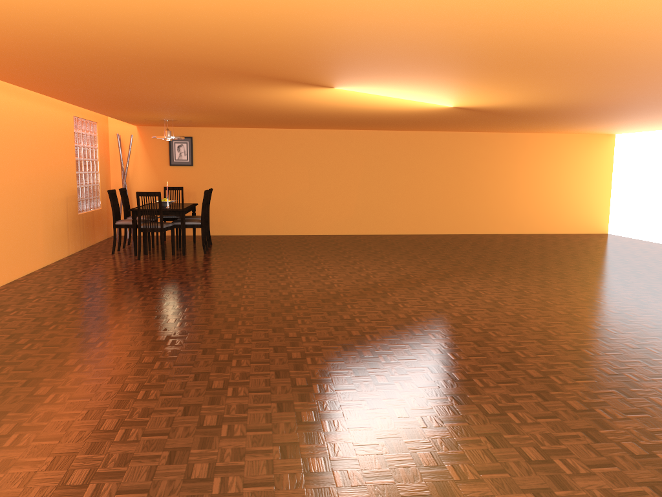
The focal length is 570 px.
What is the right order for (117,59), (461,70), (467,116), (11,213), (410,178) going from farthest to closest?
(410,178)
(467,116)
(11,213)
(461,70)
(117,59)

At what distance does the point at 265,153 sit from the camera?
921cm

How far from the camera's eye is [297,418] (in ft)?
8.23

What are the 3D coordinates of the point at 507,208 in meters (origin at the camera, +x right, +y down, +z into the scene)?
(3.02, -0.68, 9.81)

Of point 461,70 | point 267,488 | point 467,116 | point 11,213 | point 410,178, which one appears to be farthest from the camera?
point 410,178

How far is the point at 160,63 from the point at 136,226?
150 inches

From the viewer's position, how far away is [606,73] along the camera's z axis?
3739 mm

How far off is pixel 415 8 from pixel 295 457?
181 centimetres

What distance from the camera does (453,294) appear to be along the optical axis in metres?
5.05

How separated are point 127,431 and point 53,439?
0.91 feet

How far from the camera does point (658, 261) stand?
275 inches

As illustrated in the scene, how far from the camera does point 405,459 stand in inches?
85.1

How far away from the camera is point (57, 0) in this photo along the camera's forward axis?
222cm

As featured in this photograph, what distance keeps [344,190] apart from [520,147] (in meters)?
3.09

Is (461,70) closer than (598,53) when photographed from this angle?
No

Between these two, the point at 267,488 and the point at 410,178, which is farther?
the point at 410,178

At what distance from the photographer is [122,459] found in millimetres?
2143

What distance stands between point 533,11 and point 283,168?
23.5 feet

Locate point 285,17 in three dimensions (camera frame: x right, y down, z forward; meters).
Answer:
(-0.19, -0.98, 2.43)

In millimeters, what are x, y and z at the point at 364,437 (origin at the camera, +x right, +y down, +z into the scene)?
(136, 769, 2338)

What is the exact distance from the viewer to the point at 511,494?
194 centimetres

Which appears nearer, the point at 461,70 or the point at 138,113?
the point at 461,70

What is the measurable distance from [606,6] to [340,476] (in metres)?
2.04
